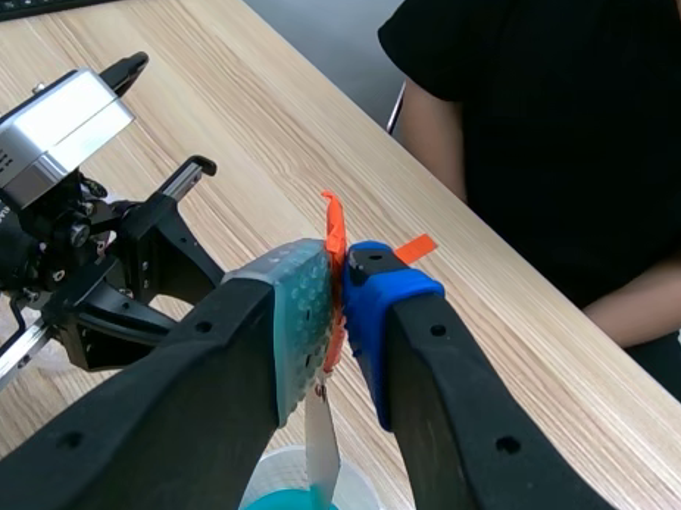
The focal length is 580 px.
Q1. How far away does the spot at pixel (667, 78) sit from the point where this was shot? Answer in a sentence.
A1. Seen from the camera, the spot at pixel (667, 78) lies at a depth of 47.9 cm.

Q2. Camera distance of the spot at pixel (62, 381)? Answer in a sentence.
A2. The spot at pixel (62, 381) has a depth from the camera of 43.8 cm.

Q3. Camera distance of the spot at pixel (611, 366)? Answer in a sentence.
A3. The spot at pixel (611, 366) lies at roughly 49.5 cm from the camera.

